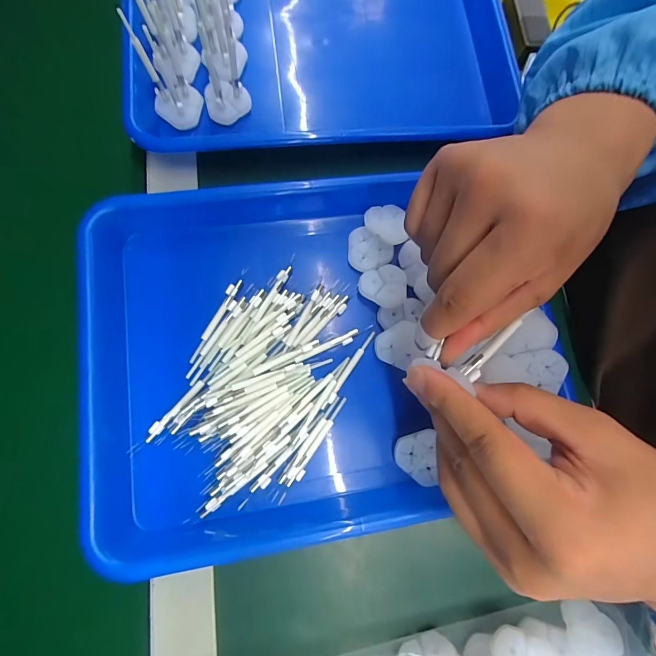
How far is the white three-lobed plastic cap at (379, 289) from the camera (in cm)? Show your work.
Edge pixels: (357, 285), (406, 285)
Physical size: about 3.8 cm
Size in the image = 406 - 357 = 49 px
Focal length: about 350 px
Distance from the camera = focal length * physical size / size in the image = 350 * 3.8 / 49 = 27.1 cm
